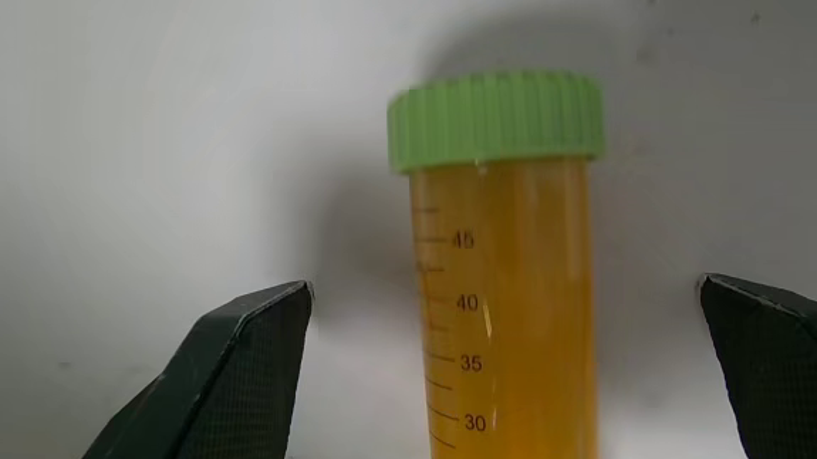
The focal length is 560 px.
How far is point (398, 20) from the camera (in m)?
0.10
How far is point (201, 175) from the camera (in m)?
0.11
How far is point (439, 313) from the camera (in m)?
0.09
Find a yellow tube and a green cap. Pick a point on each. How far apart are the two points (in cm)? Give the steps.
Yellow tube: pixel (500, 228), depth ≈ 8.4 cm
Green cap: pixel (516, 114), depth ≈ 8.0 cm
Offset in the image plane ≈ 1.6 cm
Depth offset = 8.4 − 8.0 = 0.4 cm
Distance = √(offset in the image plane² + depth offset²) = √(1.6² + 0.4²) = 1.6 cm
